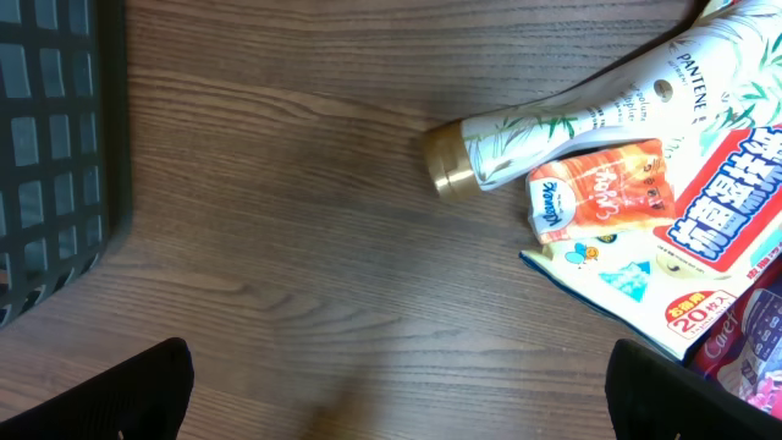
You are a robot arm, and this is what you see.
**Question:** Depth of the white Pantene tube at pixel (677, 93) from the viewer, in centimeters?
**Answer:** Roughly 20.0 cm from the viewpoint.

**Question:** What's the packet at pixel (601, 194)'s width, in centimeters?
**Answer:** Somewhere near 4.8 cm.

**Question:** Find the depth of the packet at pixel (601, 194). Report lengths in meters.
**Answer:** It's roughly 0.233 m from the lens.

